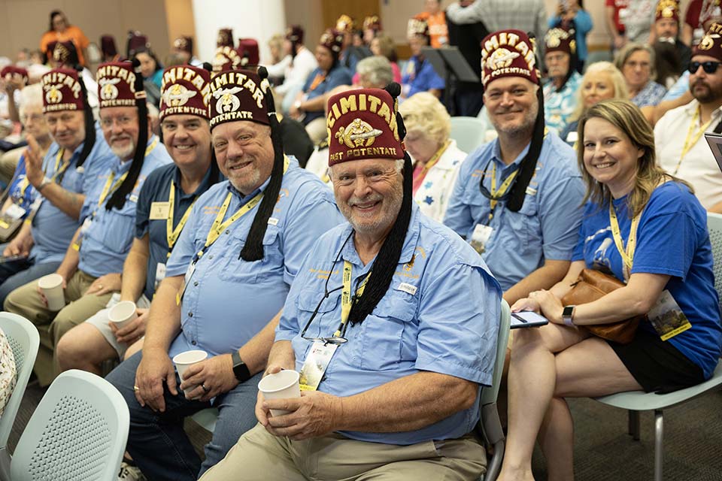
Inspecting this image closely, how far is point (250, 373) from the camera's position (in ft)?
8.35

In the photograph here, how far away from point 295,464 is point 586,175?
4.76 ft

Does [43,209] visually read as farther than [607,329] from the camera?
Yes

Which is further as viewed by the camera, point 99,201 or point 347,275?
point 99,201

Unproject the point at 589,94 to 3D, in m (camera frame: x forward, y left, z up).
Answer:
(4.64, -1.43, 0.92)

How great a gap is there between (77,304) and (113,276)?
0.22 meters

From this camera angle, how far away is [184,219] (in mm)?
3211

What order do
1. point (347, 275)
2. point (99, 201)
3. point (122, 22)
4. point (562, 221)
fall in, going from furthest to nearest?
point (122, 22)
point (99, 201)
point (562, 221)
point (347, 275)

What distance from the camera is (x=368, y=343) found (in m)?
2.03

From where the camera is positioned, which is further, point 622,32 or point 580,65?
point 622,32

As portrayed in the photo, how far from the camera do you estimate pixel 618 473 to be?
111 inches

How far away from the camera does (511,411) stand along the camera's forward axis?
92.5 inches

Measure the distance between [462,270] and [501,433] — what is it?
20.5 inches

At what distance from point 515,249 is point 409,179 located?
91 centimetres

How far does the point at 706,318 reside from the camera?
2.38 metres

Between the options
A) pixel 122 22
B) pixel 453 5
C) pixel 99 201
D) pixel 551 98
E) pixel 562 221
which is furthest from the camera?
pixel 122 22

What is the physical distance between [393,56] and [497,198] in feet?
22.5

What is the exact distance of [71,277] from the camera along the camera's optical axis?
3.98m

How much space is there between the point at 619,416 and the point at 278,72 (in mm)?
7791

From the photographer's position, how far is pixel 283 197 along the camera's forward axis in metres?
2.77

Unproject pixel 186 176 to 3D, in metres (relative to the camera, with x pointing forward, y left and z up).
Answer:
(3.33, 0.79, 0.29)

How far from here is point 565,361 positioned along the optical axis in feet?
8.00

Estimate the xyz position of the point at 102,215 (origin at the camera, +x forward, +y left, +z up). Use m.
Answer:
(3.79, 1.32, 0.13)
